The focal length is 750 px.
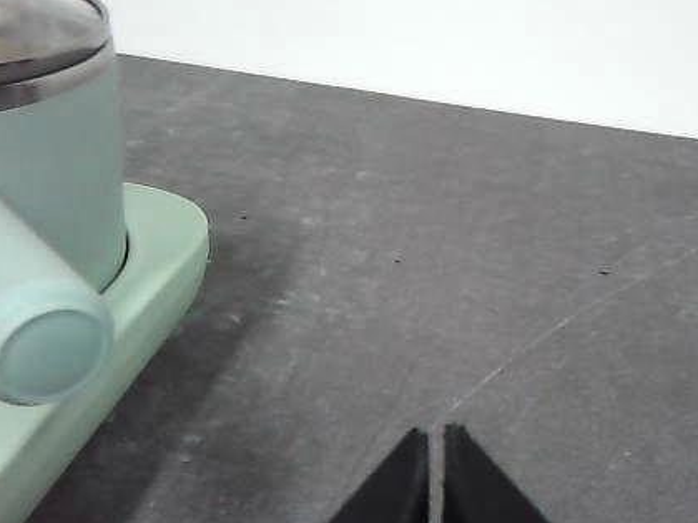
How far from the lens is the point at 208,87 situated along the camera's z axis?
0.701 m

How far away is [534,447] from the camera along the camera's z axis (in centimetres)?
31.3

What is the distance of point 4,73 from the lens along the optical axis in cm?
23.0

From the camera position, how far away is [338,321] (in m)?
0.389

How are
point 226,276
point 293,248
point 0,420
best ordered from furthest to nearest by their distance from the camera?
point 293,248 → point 226,276 → point 0,420

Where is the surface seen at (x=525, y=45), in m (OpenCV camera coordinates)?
(0.163, -0.200, 0.683)

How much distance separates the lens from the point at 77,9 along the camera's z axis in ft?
0.983

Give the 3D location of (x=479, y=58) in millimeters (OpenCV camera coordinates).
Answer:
(123, -191, 699)

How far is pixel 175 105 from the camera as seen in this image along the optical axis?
0.653 metres

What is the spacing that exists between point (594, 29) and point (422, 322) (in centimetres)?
40.6

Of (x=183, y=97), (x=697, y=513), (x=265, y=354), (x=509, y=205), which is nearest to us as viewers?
(x=697, y=513)

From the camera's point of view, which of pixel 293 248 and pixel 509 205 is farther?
pixel 509 205

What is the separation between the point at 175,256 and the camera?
1.066ft

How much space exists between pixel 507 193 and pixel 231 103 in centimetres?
26.4

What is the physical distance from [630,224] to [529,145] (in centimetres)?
15.5

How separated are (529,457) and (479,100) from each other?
477mm

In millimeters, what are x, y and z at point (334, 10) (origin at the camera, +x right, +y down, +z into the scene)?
(-12, -234, 710)

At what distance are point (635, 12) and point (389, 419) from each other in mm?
492

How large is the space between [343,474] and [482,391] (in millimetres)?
84

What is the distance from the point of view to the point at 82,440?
0.875 ft

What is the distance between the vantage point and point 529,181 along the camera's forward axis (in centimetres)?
56.9

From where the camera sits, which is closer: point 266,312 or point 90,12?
point 90,12

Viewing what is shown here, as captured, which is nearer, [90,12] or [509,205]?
[90,12]
